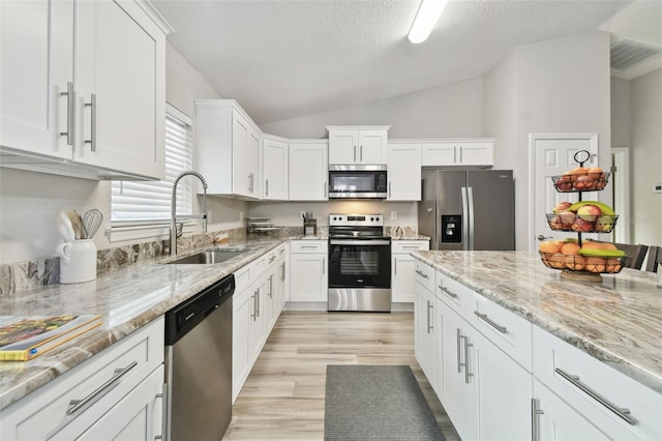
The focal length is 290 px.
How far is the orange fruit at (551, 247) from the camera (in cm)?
123.3
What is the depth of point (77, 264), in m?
1.20
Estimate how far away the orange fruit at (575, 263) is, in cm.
116.1
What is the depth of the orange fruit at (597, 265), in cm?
112.6
